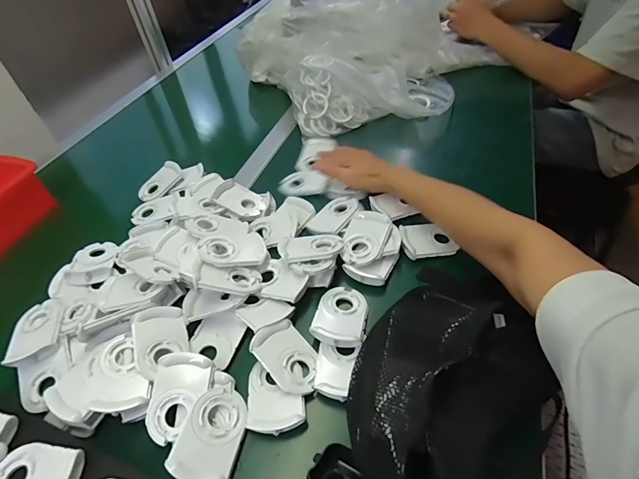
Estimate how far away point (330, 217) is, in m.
0.531
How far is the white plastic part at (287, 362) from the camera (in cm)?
39.7
